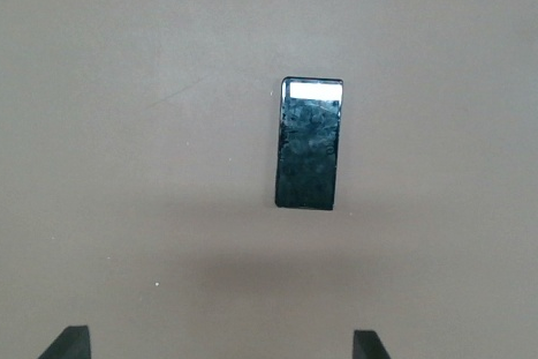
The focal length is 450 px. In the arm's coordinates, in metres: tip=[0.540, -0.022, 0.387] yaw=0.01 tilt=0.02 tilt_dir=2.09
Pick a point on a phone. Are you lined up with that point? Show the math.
Phone: pixel (310, 101)
Going straight down, the gripper lands at: (246, 194)
Error right in the picture: about 0.078 m
Error up in the picture: about 0.112 m
Picture right, in the arm's axes = (cos(yaw), sin(yaw)) = (cos(0.01), sin(0.01)) = (1.000, 0.010)
Picture up, in the arm's axes = (-sin(yaw), cos(yaw)) = (-0.010, 1.000)
Move = error right * picture right + error up * picture up = 0.078 * (1.000, 0.010) + 0.112 * (-0.010, 1.000) = (0.077, 0.113) m
Target = tip + move = (0.540, -0.022) + (0.077, 0.113) = (0.617, 0.091) m
Length of the move = sqrt(0.077^2 + 0.113^2) = 0.137 m
Lined up (within 0.02 m)? 0.137 >= 0.02, so no
